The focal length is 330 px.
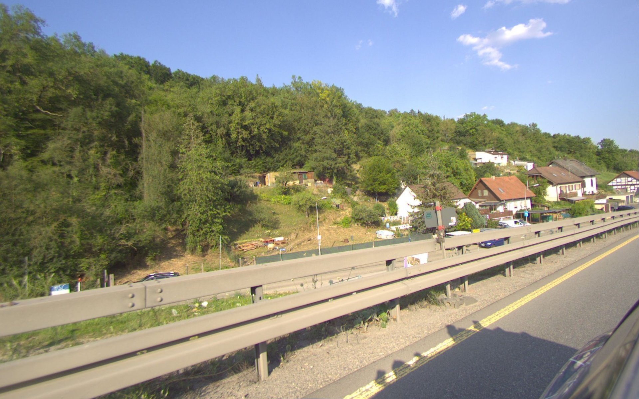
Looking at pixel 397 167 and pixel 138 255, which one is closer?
pixel 138 255

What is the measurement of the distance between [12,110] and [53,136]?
20.9 feet

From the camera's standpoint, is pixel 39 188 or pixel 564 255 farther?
pixel 39 188

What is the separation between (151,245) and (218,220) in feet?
24.6

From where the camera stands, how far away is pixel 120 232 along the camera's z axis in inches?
1148

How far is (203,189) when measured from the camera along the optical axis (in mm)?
36150

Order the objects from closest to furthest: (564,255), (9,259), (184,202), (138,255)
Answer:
(564,255) → (9,259) → (138,255) → (184,202)

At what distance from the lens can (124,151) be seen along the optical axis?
47118 millimetres

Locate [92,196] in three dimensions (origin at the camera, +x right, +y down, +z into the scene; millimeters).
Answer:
(-24884, 91, 36906)

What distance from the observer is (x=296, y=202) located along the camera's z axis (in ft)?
186

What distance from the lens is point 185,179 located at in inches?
1429

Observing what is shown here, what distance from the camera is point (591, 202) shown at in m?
69.5

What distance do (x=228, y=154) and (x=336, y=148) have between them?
68.9ft

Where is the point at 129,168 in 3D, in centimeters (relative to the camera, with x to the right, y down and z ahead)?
(-2681, -380, 4778)

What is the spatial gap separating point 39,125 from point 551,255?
187ft

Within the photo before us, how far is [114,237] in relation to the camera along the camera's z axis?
100ft

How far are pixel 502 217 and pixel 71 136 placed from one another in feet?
194

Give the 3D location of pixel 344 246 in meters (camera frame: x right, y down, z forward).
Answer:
(3.45, 5.73, 38.69)

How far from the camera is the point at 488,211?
58823 millimetres

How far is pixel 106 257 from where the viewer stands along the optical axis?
29331 mm

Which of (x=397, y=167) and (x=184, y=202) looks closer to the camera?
(x=184, y=202)

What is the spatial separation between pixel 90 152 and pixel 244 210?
21545mm

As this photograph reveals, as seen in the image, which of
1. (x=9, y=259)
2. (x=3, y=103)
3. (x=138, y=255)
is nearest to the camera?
(x=9, y=259)
